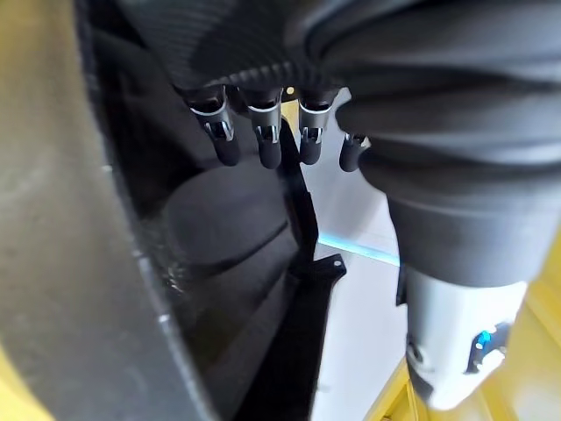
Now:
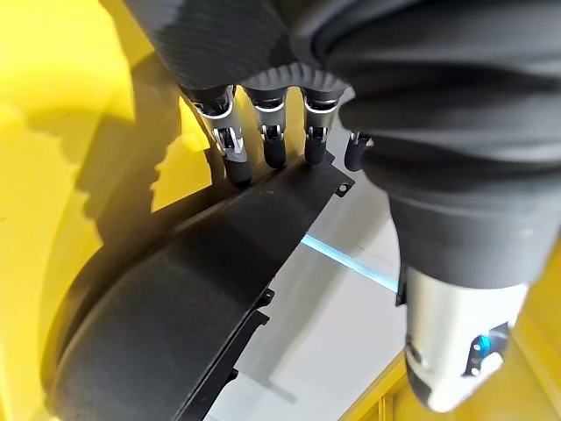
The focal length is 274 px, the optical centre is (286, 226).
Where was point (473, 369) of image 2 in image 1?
on the gripper
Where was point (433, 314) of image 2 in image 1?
on the gripper
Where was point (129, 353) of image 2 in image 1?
out of view
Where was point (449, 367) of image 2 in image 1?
on the gripper
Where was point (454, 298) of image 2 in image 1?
on the gripper
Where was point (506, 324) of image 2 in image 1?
on the gripper
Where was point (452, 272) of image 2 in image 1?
on the gripper
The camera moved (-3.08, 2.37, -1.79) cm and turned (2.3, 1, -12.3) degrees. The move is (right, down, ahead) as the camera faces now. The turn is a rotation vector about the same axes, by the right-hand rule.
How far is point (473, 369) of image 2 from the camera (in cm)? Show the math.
Same point in image 1: it moves with the camera, so can't triangulate
Depth by eye ≈ 7.2 cm
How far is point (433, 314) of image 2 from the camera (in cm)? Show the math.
Same point in image 1: it moves with the camera, so can't triangulate
Depth by eye ≈ 6.9 cm
